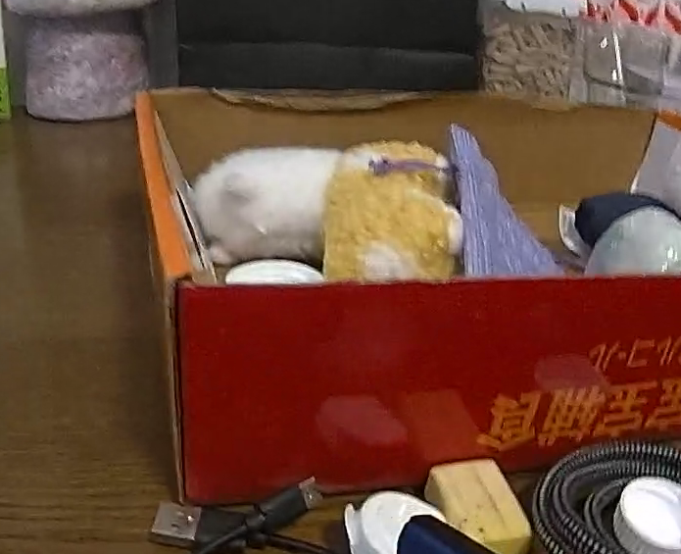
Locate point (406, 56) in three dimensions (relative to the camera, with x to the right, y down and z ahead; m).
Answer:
(0.061, -0.185, 0.600)

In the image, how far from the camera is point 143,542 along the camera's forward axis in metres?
0.183

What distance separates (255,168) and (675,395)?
0.646 ft

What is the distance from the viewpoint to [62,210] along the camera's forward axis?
393 millimetres

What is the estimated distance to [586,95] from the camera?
2.140 ft

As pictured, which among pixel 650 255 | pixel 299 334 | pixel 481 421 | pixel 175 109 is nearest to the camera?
pixel 299 334

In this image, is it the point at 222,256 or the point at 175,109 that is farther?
the point at 175,109

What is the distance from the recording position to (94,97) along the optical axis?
57.0 cm

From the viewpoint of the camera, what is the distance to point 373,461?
200mm

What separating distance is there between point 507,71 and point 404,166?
1.250 ft

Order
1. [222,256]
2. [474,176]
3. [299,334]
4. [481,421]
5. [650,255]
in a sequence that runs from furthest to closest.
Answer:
[222,256], [474,176], [650,255], [481,421], [299,334]

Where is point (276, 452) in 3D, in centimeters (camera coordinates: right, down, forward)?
(-1.6, 4.6, 19.1)

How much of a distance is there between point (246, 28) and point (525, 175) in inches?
10.55

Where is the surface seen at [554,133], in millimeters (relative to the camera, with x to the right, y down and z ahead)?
(131, -86, 425)

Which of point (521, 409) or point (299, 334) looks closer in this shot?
point (299, 334)

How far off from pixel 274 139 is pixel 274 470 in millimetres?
227

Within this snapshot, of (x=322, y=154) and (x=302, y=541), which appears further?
(x=322, y=154)

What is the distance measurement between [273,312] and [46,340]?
0.143 meters

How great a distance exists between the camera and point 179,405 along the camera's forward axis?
0.177m

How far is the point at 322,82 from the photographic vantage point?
59.7cm

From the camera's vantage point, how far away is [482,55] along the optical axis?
626mm

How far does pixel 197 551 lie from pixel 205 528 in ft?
0.043

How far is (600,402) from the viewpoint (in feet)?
0.699
